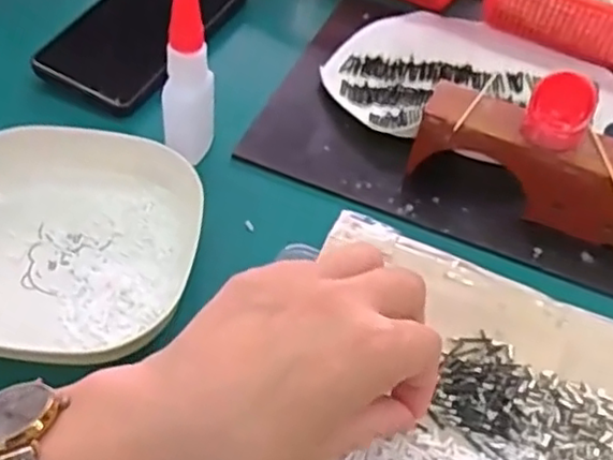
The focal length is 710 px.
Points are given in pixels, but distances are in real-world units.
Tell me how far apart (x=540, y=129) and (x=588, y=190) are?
42mm

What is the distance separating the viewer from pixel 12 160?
389mm

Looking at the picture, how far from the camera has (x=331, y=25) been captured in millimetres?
523

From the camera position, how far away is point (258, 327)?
241mm

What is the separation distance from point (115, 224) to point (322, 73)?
179 millimetres

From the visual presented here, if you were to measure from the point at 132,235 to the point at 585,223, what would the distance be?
0.815 ft

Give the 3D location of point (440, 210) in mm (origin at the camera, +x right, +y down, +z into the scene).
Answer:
(78, -11, 424)

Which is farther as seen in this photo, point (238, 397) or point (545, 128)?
point (545, 128)

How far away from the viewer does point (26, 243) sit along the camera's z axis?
375mm

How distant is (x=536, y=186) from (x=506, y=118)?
41 mm

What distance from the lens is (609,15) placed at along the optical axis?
1.625 feet

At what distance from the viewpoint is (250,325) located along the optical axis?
9.52 inches

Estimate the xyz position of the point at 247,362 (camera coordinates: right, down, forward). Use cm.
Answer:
(-1.9, 4.4, 23.2)

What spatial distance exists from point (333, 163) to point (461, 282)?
11.6 cm

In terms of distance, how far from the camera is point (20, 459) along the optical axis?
0.206m

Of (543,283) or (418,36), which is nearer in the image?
(543,283)

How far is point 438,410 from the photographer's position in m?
0.313

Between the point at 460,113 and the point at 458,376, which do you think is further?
the point at 460,113

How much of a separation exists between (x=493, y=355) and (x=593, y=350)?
0.051 metres

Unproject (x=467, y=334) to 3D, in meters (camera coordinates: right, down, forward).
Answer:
(0.076, 0.050, 0.343)

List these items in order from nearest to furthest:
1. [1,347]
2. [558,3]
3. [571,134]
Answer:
[1,347], [571,134], [558,3]

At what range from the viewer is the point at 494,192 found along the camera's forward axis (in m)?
0.435

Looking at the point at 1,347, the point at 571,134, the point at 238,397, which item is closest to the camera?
the point at 238,397
